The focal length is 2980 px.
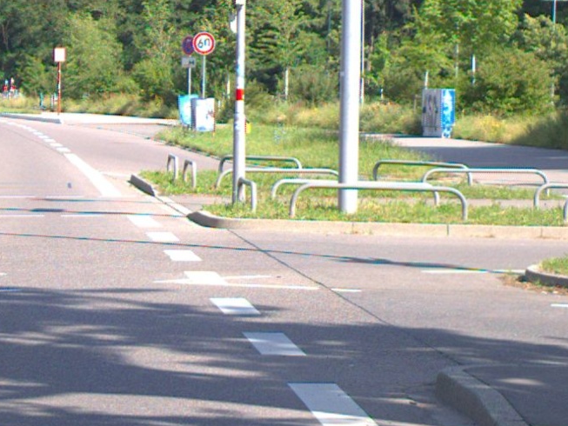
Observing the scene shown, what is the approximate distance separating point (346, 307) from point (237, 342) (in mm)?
3125

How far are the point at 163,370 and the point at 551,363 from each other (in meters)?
2.36

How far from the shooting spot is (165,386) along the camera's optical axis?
1529 centimetres

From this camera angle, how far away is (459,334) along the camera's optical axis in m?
18.7

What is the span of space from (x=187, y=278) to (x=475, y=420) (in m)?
9.58

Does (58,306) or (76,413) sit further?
(58,306)

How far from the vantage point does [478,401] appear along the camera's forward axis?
1438cm

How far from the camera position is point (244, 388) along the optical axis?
1544 cm

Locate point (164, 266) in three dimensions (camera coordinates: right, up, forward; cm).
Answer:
(-100, -45, 2516)

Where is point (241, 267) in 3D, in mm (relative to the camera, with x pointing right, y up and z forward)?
(-358, -451, 25084)

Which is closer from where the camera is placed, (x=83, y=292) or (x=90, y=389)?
(x=90, y=389)

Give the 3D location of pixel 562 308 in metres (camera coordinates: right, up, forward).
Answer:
(1.97, -0.67, 21.38)

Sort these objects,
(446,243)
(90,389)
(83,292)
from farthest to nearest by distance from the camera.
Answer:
(446,243) → (83,292) → (90,389)

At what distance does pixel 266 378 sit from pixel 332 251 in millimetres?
11648

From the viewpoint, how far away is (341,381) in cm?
1572

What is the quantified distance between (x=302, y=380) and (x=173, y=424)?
223cm

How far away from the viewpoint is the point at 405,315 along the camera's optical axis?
66.0 ft

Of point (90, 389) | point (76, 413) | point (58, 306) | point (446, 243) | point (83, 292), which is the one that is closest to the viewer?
point (76, 413)

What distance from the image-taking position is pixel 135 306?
20.6 metres

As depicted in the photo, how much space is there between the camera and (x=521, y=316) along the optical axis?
20488mm

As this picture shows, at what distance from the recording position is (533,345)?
719 inches

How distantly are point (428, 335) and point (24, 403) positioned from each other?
488 centimetres

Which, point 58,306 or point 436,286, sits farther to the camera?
point 436,286
